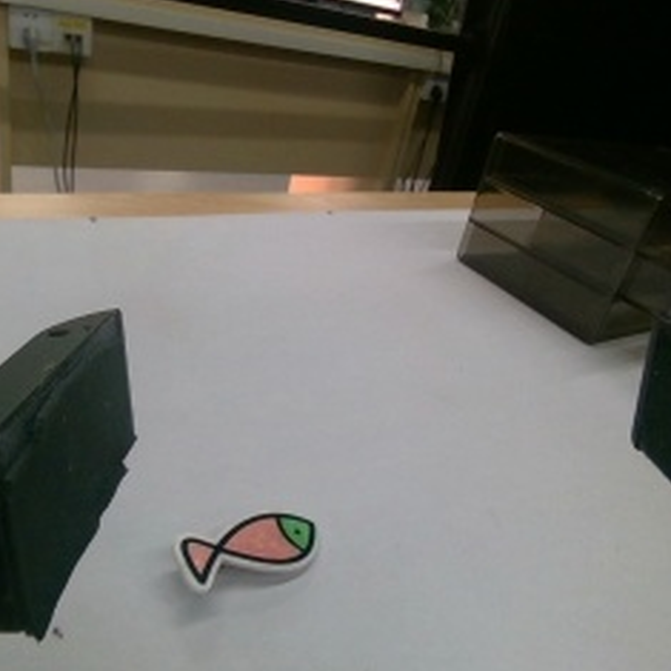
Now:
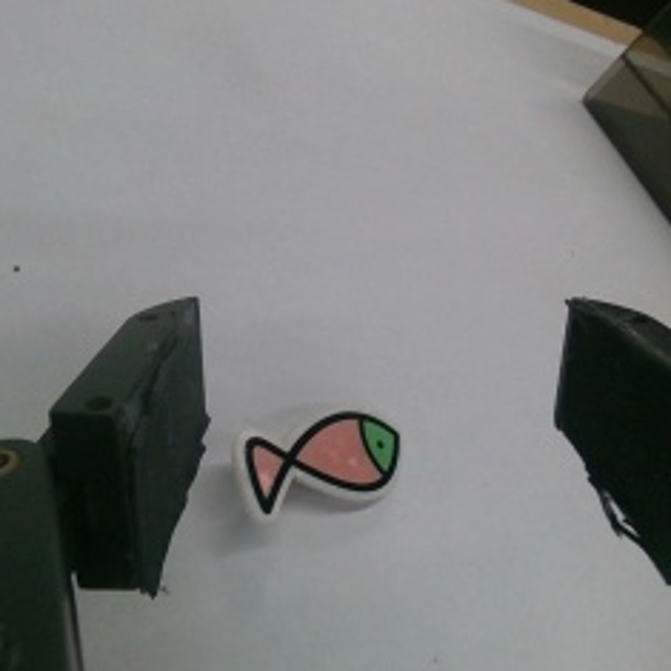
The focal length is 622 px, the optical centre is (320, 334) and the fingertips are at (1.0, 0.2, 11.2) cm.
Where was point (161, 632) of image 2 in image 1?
out of view
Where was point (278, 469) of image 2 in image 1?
[209, 555]
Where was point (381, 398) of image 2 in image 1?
[294, 501]
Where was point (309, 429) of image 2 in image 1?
[234, 528]
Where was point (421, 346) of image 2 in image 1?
[327, 461]
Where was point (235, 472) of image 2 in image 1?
[178, 567]
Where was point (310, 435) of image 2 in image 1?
[234, 531]
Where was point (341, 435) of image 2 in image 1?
[261, 529]
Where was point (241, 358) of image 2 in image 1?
[178, 496]
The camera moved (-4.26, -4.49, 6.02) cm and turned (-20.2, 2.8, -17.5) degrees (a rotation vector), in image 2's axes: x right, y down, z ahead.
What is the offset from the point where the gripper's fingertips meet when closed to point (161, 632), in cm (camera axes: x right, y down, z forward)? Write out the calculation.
Same point in image 1: out of view, so can't triangulate
Estimated depth: about 11.9 cm
Right of the camera = (x - centre x) * depth / focal length = (161 - 320) * 11.9 / 622 = -3.0 cm
Down from the camera = (y - centre y) * depth / focal length = (632 - 334) * 11.9 / 622 = 5.7 cm
Offset = (right, down, depth) - fingertips = (-3.0, 5.7, 11.9) - (1.0, 0.2, 11.2) = (-4.0, 5.5, 0.7) cm
Between the fingers? no
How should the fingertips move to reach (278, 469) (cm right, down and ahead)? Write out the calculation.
Same point in image 1: (209, 555)
Lens distortion: small
With the camera's turn undone = (209, 555) rotated by (20.2, -2.8, 17.5) degrees = (157, 286)
Disparity in y = 286 - 469 = -183 px
Pixels from centre = 286 - 334 = -48 px
Depth = (focal length * move down - pixels from centre * move ahead) / disparity = (622 * (-4.49) - (-48) * 6.02) / (-183) = (-2792.78 - (-288.96)) / (-183) = -2503.82 / (-183) = 13.7 cm
Right of the camera = (x - centre x) * depth / focal length = (278 - 320) * 13.7 / 622 = -0.9 cm
Down from the camera = (y - centre y) * depth / focal length = (469 - 334) * 13.7 / 622 = 3.0 cm
Offset = (right, down, depth) - fingertips = (-0.9, 3.0, 13.7) - (1.0, 0.2, 11.2) = (-1.9, 2.8, 2.5) cm
Between the fingers? no
